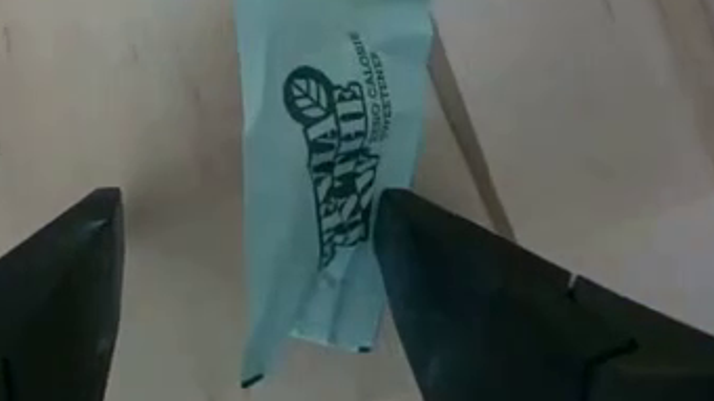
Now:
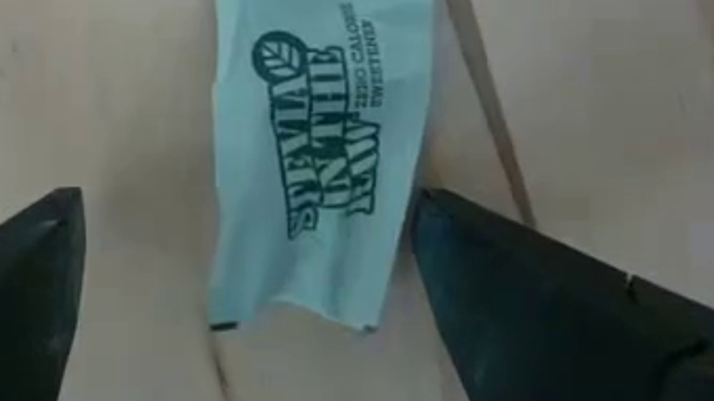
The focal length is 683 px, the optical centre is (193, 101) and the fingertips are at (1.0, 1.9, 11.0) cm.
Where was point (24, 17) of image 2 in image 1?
[3, 113]
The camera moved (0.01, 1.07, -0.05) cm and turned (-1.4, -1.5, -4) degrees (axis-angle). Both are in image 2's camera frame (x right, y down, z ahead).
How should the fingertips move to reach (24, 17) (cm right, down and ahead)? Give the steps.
Match in image 1: (3, 113)
Lens distortion: small
Without the rotation = (3, 113) rotated by (1.4, 1.5, 4) degrees = (22, 84)
Parallax in y = 84 − 17 = 67 px
Pixels from centre = 84 − 101 = -17 px
Depth = (focal length × move down − pixels from centre × move ahead) / parallax = (683 × 1.07 − (-17) × (-0.05)) / 67 = (730.81 − 0.85) / 67 = 729.96 / 67 = 10.9 cm
Right of the camera = (x − centre x) × depth / focal length = (24 − 193) × 10.9 / 683 = -2.7 cm
Down from the camera = (y − centre y) × depth / focal length = (17 − 101) × 10.9 / 683 = -1.3 cm
From the fingertips = (right, down, depth) − fingertips = (-2.7, -1.3, 10.9) − (1.0, 1.9, 11.0) = (-3.7, -3.2, -0.1) cm
Is that point where the fingertips would close? no
